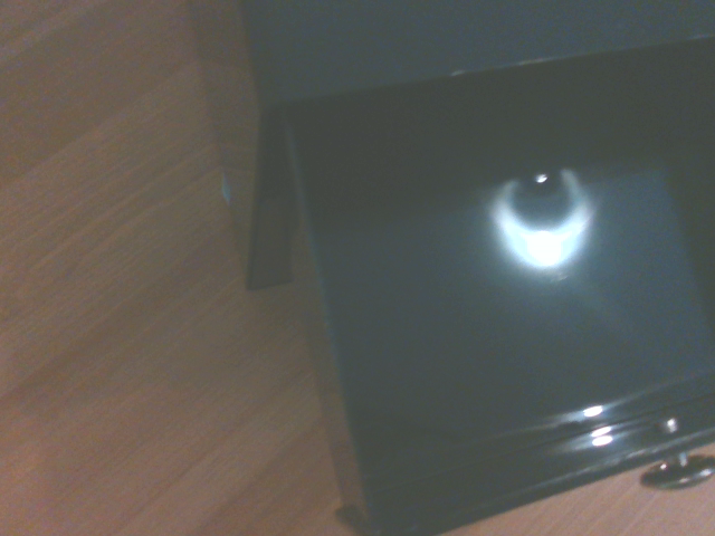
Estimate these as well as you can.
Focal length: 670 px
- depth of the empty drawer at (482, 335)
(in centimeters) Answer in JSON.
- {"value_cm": 28.5}
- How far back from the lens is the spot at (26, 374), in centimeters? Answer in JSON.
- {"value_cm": 26.6}
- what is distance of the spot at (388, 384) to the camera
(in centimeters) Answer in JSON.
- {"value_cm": 27.7}
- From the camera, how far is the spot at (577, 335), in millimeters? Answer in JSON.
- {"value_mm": 291}
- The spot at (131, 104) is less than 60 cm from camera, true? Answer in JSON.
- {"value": true}
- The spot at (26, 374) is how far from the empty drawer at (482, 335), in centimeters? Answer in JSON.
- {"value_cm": 18.3}
